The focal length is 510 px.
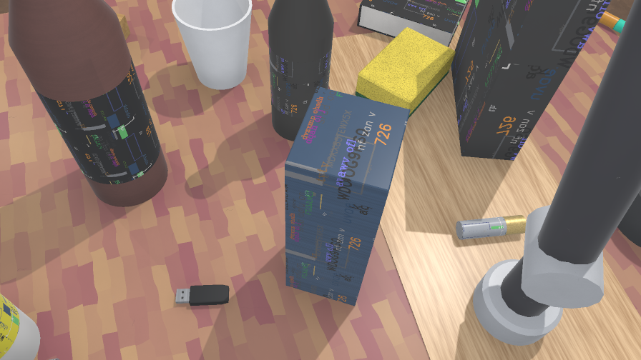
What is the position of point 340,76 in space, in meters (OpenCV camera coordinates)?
(0.025, -0.125, 0.619)

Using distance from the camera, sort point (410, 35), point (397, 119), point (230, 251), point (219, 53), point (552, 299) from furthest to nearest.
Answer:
1. point (410, 35)
2. point (219, 53)
3. point (230, 251)
4. point (552, 299)
5. point (397, 119)

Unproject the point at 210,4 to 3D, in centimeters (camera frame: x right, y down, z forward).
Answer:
(-12.4, -19.8, 57.6)

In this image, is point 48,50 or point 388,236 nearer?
point 48,50

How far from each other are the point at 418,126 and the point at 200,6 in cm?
27.9

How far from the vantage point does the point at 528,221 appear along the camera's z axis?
1.273 ft

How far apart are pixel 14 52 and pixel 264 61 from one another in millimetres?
316

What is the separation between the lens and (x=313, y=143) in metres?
0.319

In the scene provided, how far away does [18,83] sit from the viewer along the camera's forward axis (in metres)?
0.588

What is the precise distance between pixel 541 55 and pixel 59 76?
38.2 centimetres

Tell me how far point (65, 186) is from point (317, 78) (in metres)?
0.274

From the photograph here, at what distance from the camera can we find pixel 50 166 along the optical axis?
526mm

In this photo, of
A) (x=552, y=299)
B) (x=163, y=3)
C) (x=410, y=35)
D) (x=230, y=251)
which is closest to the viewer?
(x=552, y=299)

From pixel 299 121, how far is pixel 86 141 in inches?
8.16

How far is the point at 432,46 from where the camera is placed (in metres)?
0.605

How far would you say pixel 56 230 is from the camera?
485 millimetres

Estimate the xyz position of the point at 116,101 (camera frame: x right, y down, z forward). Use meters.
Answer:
(-0.159, -0.062, 0.398)

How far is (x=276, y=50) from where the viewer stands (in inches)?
18.35

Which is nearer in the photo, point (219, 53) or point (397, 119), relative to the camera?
point (397, 119)

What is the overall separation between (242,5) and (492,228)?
1.160ft

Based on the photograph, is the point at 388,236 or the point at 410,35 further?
the point at 410,35

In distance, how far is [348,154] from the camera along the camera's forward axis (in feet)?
1.035

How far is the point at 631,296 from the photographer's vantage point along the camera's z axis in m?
0.477
